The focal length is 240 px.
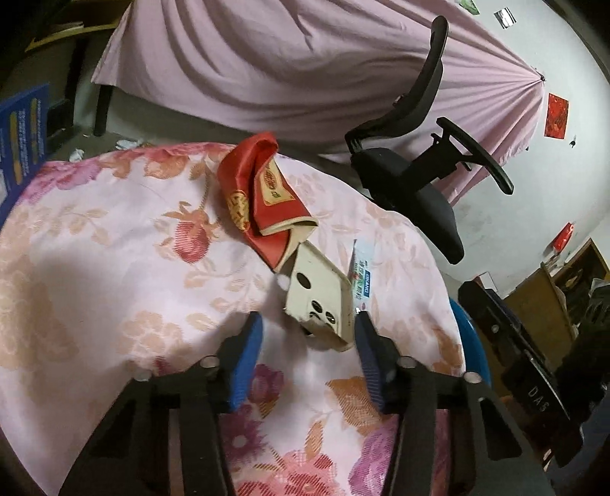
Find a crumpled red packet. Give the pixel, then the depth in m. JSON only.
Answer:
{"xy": [263, 194], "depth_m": 0.157}

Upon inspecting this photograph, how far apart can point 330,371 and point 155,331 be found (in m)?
0.097

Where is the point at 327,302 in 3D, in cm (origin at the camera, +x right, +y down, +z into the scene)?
(1.4, 3.0, 15.3)

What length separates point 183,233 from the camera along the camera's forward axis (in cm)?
12.7

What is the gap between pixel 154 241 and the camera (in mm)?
112

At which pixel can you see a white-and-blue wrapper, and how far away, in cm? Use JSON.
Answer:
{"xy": [363, 274], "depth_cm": 20.2}

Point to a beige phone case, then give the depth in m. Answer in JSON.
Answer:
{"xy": [315, 298], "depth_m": 0.147}

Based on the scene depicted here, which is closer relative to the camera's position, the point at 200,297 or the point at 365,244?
the point at 200,297

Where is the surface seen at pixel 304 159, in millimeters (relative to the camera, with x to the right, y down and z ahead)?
(-8, -436, 980)

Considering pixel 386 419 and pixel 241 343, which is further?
pixel 386 419

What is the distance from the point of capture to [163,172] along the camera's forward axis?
0.143 meters

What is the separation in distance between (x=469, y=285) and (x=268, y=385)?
0.441 feet

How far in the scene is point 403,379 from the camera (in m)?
0.071

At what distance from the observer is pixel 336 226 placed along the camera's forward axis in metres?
0.213

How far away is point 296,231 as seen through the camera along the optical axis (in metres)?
0.175

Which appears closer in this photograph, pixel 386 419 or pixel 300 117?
pixel 386 419

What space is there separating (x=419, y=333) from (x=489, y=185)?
57.89 inches

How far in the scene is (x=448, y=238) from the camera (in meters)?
0.521

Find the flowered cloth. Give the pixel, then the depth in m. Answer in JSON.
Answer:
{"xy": [113, 228], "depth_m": 0.099}

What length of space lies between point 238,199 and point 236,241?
0.028 meters

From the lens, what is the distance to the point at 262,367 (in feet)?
0.352
